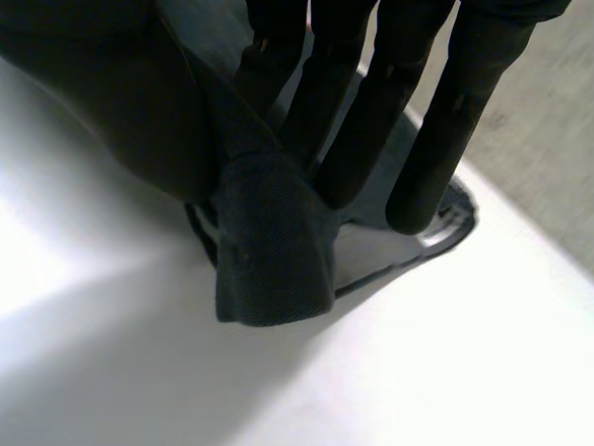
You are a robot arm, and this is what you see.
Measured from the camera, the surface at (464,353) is 0.272 m away.
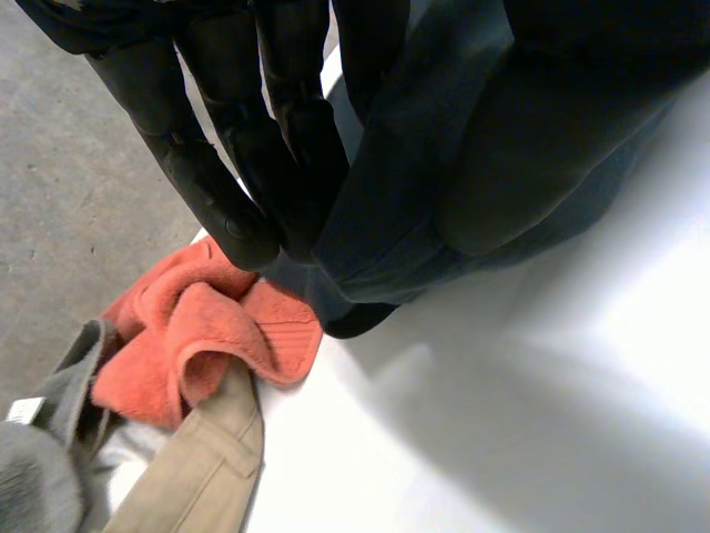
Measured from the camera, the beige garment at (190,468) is 0.266 m away.
